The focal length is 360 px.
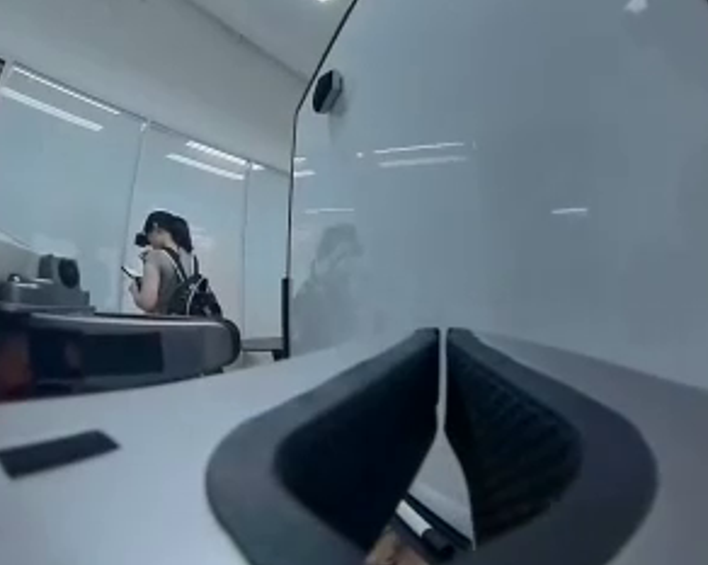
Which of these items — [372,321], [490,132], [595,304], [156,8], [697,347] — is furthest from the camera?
[156,8]

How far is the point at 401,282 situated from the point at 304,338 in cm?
60.4

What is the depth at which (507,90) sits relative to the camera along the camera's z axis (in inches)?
10.31

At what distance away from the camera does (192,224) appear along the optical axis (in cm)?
297.4

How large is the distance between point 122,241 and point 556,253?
2904 millimetres

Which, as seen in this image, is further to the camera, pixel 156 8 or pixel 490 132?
pixel 156 8

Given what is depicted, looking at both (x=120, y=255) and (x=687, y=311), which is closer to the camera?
(x=687, y=311)

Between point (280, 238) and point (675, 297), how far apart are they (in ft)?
11.96

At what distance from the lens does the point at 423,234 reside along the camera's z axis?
16.65 inches

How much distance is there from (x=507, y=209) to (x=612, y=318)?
0.407 feet

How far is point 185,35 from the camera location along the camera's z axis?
2531 mm

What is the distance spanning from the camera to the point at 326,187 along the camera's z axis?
0.81 metres

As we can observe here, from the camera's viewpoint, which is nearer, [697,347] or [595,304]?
[697,347]

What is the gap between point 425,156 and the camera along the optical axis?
404mm

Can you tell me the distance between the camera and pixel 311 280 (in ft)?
3.07

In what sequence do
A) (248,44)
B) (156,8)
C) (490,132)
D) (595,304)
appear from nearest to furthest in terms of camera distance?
(595,304)
(490,132)
(156,8)
(248,44)

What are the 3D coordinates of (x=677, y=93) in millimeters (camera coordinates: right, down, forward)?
(176, -91, 131)

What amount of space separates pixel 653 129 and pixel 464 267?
21.8cm

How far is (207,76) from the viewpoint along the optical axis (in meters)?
2.80

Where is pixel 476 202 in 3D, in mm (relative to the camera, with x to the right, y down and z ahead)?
(113, -71, 322)

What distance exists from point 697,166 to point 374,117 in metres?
0.49

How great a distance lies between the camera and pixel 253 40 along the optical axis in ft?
9.65

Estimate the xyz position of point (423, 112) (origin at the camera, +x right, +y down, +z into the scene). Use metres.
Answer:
(0.079, -0.201, 0.401)
